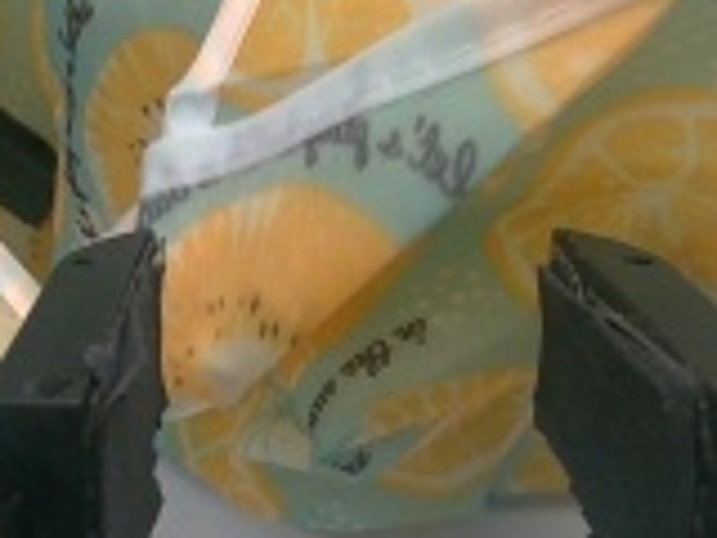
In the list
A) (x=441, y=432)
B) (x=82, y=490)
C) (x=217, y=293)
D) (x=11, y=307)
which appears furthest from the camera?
(x=11, y=307)

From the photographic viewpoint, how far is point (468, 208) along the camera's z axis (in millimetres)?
107

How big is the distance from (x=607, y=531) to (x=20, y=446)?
0.053 metres

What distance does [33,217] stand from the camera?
0.239 m

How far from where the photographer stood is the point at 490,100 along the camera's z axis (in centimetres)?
11.0

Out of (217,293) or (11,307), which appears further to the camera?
(11,307)

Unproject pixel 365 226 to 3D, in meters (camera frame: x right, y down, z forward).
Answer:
(0.000, -0.005, 0.110)

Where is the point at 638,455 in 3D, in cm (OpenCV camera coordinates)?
(2.3, 1.6, 8.4)

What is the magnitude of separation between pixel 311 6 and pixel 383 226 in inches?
1.21

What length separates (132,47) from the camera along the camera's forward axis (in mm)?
161

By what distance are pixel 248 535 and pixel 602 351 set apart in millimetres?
159

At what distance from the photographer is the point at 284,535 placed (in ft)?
0.751

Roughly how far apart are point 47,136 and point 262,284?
5.17 inches

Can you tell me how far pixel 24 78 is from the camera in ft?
0.732

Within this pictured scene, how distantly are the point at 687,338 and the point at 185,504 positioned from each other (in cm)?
17.7

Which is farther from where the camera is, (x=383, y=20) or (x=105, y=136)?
(x=105, y=136)

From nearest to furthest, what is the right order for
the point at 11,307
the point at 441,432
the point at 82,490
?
the point at 82,490, the point at 441,432, the point at 11,307

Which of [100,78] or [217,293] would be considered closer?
[217,293]

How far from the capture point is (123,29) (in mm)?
162

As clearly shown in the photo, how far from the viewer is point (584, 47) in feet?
0.306

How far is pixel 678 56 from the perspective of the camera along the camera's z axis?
11.5 cm

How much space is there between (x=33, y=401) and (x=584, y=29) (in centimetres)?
6.0

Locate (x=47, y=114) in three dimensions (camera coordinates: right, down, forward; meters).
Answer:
(-0.075, -0.037, 0.227)
